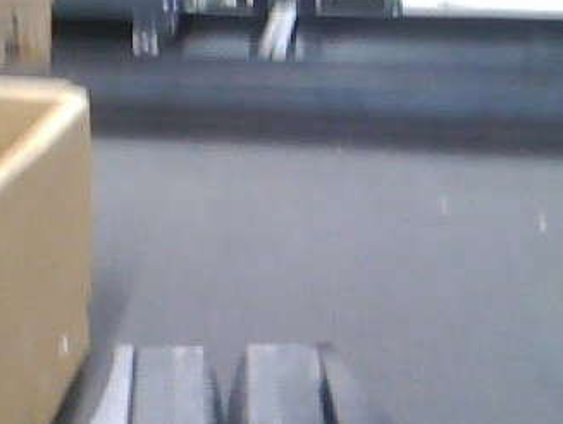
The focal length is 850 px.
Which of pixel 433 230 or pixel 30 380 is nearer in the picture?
pixel 30 380

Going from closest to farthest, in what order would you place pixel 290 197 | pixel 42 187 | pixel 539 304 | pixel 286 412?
1. pixel 286 412
2. pixel 42 187
3. pixel 539 304
4. pixel 290 197

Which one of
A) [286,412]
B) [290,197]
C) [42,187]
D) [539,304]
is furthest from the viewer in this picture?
[290,197]

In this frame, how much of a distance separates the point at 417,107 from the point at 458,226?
0.764 ft

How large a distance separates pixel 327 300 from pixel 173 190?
0.254m

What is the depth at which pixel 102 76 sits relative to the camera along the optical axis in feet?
3.356

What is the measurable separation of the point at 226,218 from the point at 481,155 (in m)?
0.312

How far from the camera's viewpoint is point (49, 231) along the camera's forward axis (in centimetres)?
48.2

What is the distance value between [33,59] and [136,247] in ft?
1.739

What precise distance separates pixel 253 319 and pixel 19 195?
0.290 m

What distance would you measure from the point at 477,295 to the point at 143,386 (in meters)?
0.643

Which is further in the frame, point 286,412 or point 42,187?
point 42,187

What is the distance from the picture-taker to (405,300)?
0.705 metres

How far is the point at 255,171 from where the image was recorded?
3.034ft

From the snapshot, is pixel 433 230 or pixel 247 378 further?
pixel 433 230

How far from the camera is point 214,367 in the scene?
0.603 meters

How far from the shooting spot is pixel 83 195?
1.815ft

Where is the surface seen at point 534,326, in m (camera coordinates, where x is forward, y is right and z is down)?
(0.675, 0.192, 0.087)

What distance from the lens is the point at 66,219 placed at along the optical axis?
51.7 centimetres

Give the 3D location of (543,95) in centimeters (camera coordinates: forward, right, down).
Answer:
(100.9, 30.0, -13.5)

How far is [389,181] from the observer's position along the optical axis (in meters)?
0.909

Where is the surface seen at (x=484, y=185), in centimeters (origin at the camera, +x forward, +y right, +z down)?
(90.5, 20.9, -2.8)

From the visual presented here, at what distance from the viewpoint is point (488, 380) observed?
2.003ft
